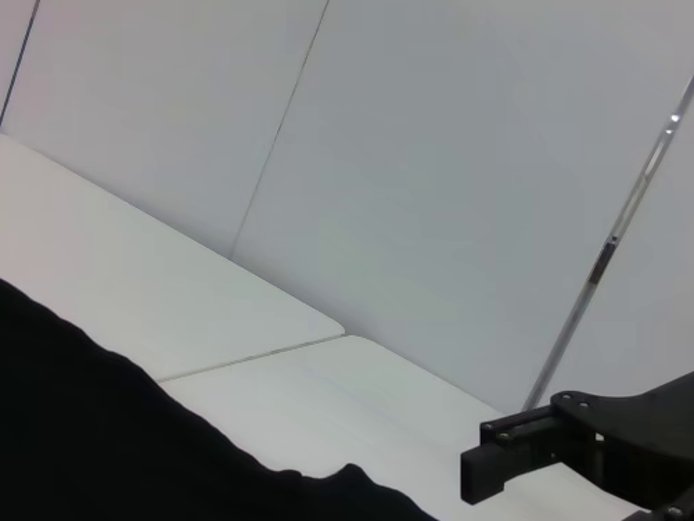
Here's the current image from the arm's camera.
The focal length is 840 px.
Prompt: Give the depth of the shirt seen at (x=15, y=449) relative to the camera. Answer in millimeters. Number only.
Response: 440

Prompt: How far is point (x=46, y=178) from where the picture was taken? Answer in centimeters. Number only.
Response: 97.6

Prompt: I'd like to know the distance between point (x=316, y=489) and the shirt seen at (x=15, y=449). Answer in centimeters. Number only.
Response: 17.8

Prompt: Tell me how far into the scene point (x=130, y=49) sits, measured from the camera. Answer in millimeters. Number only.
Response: 998

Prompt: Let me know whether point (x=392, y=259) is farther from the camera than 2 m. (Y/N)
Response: N

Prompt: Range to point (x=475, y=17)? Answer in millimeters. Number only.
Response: 849

